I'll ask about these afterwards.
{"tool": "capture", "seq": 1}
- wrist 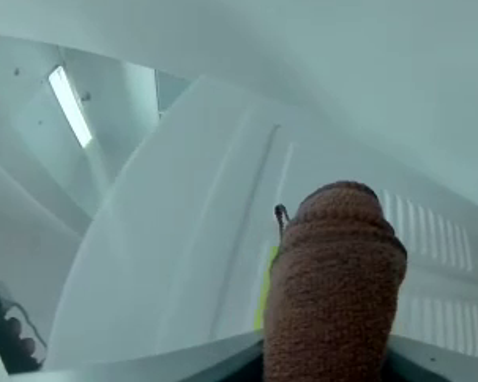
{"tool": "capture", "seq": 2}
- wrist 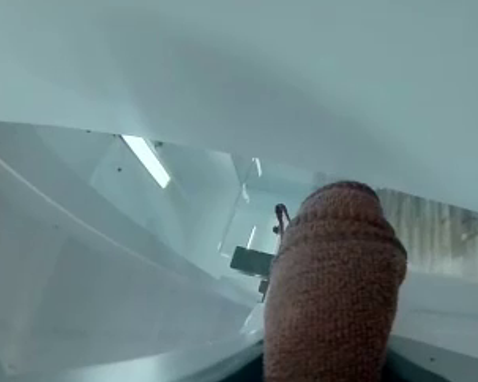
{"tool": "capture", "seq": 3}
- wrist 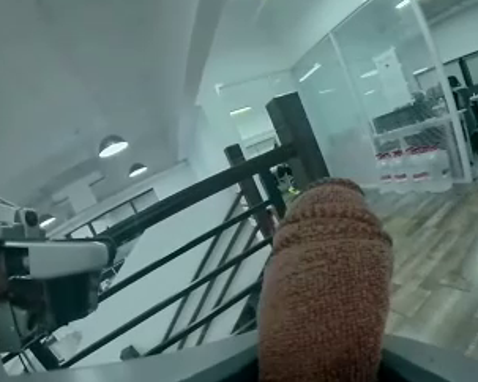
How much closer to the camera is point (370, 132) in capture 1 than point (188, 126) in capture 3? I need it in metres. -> 4.019m
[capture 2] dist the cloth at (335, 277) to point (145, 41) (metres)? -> About 0.319m
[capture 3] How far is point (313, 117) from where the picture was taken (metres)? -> About 3.914m
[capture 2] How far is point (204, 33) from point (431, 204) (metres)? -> About 1.766m
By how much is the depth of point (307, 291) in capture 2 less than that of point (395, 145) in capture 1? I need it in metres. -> 0.299m
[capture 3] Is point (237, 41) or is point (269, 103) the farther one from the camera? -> Point (237, 41)
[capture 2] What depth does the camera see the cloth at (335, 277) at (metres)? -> About 0.063m
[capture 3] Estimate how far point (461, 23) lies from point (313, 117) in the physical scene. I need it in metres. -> About 3.975m
